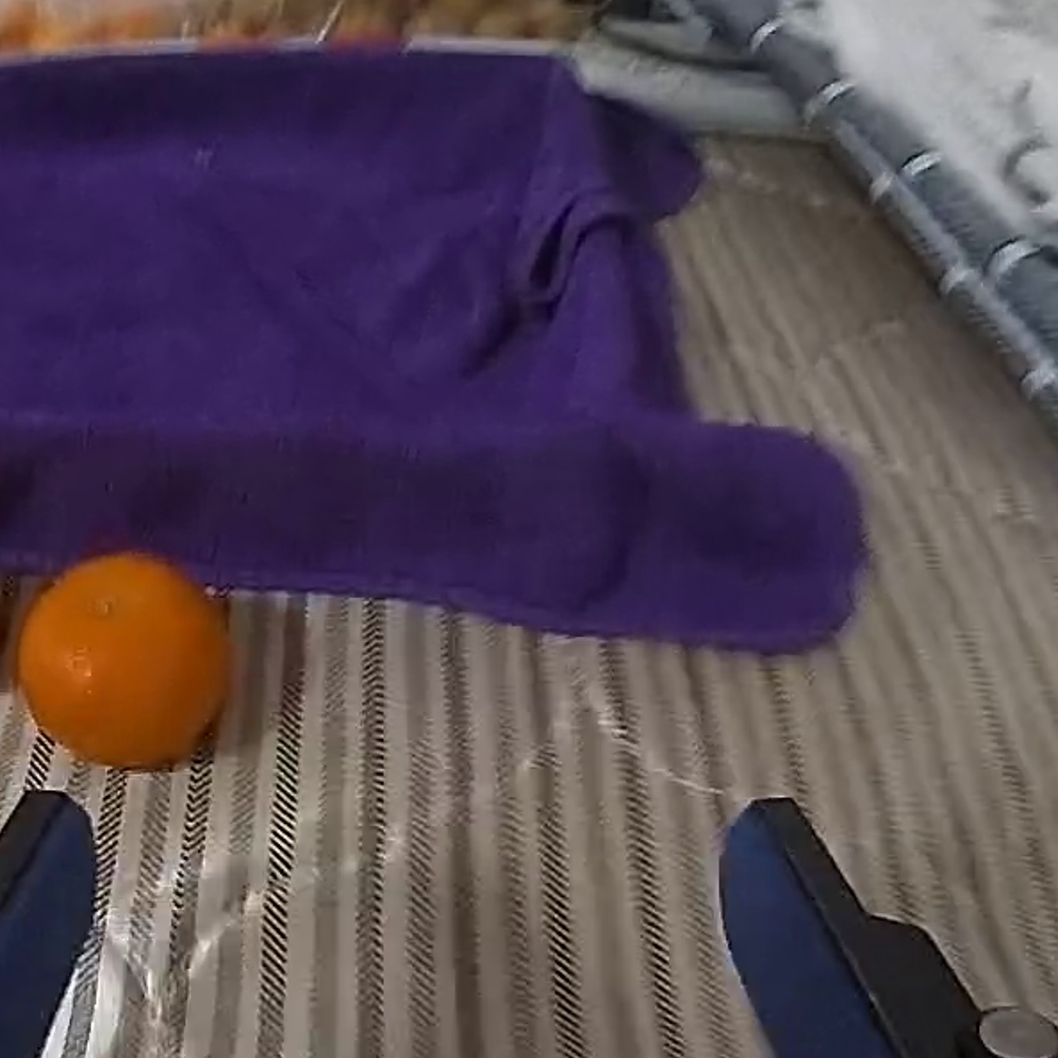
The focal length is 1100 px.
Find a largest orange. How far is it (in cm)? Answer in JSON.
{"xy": [122, 657], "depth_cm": 18.5}
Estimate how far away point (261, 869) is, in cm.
18.4
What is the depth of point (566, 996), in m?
0.17
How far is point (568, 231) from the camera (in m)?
0.27
